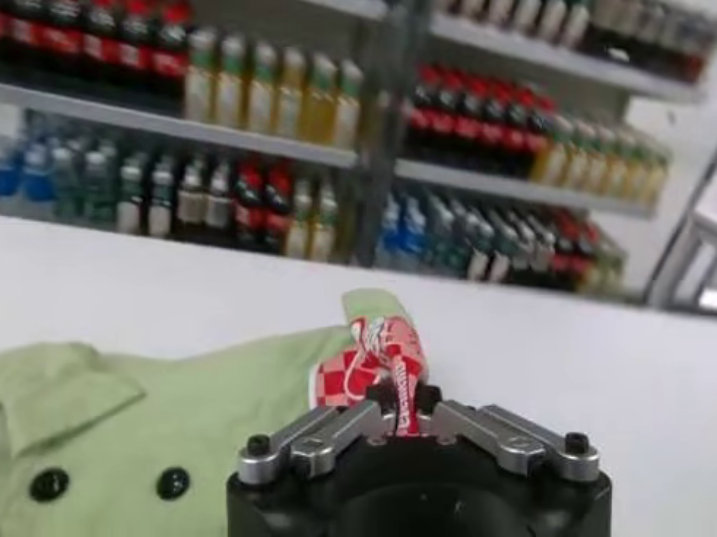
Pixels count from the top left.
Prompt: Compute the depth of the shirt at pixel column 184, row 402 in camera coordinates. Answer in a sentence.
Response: In camera coordinates, the shirt at pixel column 184, row 402 has a depth of 30.9 centimetres.

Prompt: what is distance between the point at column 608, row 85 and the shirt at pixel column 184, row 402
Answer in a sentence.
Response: The actual distance between the point at column 608, row 85 and the shirt at pixel column 184, row 402 is close to 178.3 centimetres.

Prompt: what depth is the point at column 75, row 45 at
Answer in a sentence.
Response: The point at column 75, row 45 sits 107.2 centimetres from the camera.

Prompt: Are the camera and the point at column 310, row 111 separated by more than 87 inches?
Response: No

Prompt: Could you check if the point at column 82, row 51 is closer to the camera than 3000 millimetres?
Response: Yes

